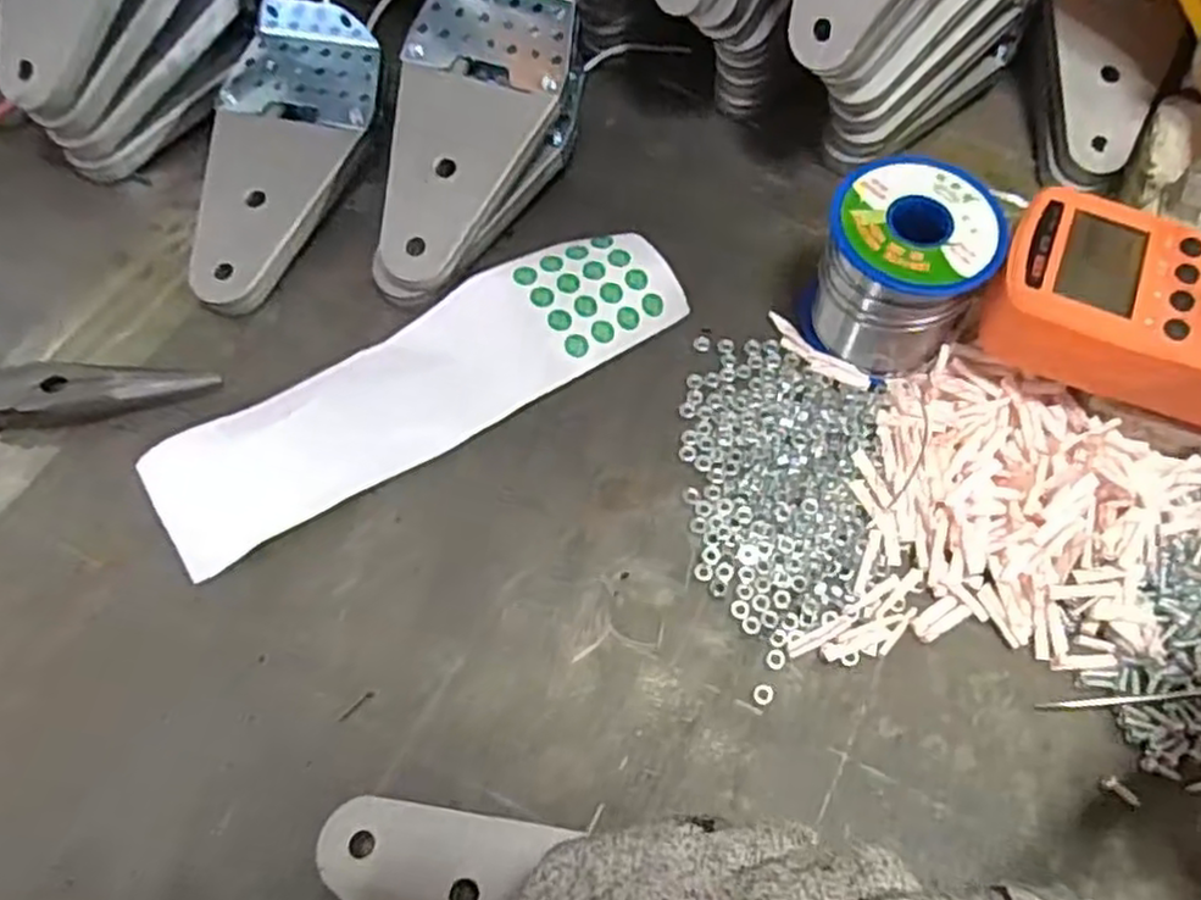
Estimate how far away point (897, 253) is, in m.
0.311
